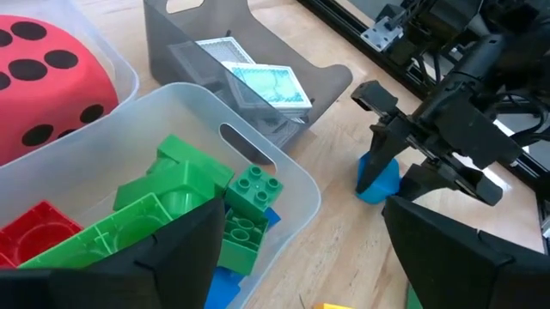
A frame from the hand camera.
From the camera's point of view, which is nearer: the cards near (258, 77) or the spot at pixel (23, 210)?
spot at pixel (23, 210)
Check the photo: how much farther is the spot at pixel (303, 263) than the spot at pixel (74, 161) in inches? Number only.
3.6
whether the red die near (51, 77) is farther from the viewer than the spot at pixel (351, 184)
Reply YES or NO.
NO.
